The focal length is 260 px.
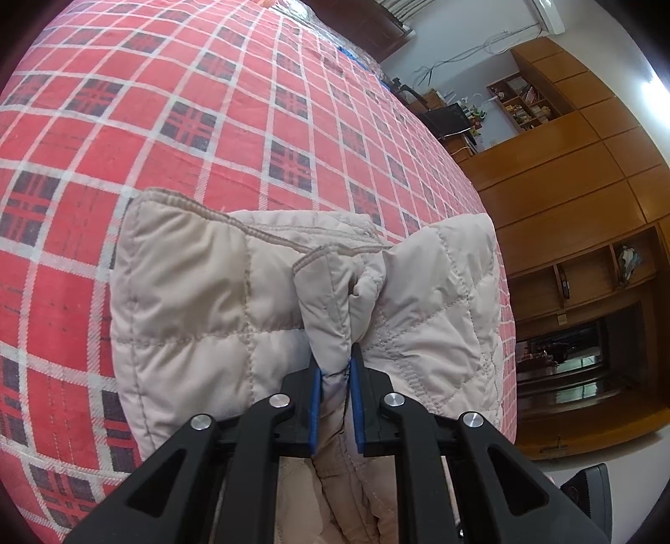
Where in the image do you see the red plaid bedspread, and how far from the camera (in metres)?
[167, 104], 0.117 metres

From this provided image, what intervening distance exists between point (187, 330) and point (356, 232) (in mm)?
147

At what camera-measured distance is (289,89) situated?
0.690 feet

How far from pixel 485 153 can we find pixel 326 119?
2.001 metres

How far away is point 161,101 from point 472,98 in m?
3.084

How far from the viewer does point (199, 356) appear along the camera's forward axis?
0.080 m

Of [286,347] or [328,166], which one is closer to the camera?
[286,347]

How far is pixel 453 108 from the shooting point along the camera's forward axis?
173.0 centimetres

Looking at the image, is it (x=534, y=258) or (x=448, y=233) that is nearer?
(x=448, y=233)

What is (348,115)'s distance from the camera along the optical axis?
0.901 feet

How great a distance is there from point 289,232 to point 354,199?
104 mm

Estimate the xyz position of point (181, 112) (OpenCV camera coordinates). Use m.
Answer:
(-0.108, -0.122, 0.125)

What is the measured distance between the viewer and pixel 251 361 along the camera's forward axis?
0.098 metres

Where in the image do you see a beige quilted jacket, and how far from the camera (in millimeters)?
[201, 293], 84 millimeters

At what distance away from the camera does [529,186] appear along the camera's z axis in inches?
51.44

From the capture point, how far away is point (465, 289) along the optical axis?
12.3 cm

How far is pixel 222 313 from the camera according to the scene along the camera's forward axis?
0.301 feet

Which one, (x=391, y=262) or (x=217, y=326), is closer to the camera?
(x=217, y=326)

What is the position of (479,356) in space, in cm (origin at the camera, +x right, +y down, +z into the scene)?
(7.8, 3.8, 12.1)
